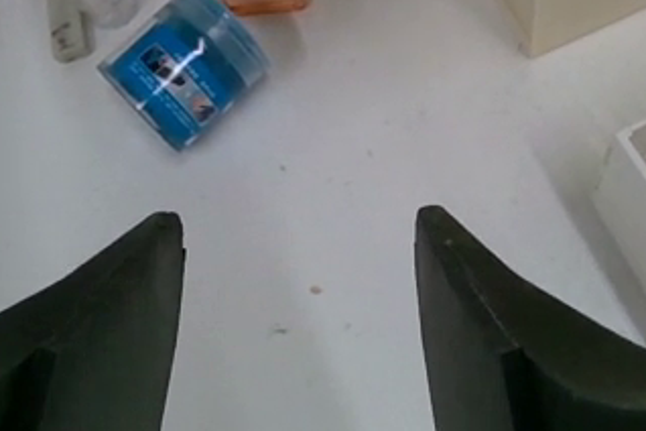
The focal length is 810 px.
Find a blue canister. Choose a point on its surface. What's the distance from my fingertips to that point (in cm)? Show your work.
Where the fingertips would meet: pixel (298, 227), depth ≈ 14.9 cm
Blue canister: pixel (194, 62), depth ≈ 41.1 cm
Forward = object depth - fingertip depth = 41.1 - 14.9 = 26.2 cm
Right of the fingertips ≈ -6.3 cm
Down from the fingertips ≈ -5.1 cm
Distance = √(forward² + right² + down²) = √(26.2² + (-6.3)² + (-5.1)²) = 27.4 cm
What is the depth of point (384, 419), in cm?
38.2
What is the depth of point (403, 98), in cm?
44.5
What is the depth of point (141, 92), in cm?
40.7
